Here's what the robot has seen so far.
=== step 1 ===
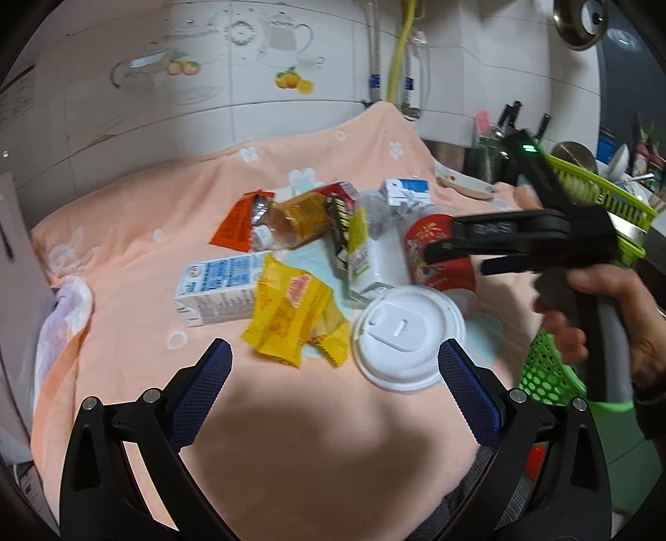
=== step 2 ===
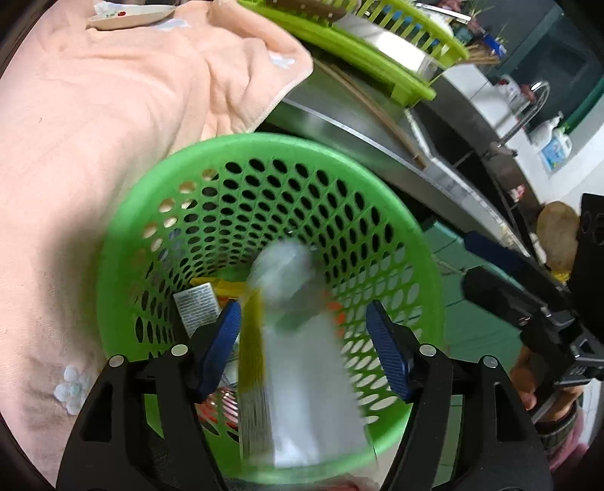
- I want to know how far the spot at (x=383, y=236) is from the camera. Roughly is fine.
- 24 centimetres
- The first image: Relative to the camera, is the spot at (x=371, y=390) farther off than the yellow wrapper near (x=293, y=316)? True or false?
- false
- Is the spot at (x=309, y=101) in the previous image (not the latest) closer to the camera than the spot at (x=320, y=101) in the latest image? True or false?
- false
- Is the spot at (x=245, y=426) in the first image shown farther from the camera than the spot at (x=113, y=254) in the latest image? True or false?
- true
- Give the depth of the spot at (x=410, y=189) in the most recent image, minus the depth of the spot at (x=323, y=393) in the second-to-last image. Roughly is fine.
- 7 centimetres
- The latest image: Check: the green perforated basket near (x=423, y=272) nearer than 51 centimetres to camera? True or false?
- true
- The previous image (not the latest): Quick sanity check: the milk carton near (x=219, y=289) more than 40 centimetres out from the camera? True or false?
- false
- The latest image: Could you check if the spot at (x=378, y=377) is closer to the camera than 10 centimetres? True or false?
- false
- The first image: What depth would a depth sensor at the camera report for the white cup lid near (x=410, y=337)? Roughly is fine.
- 18 centimetres
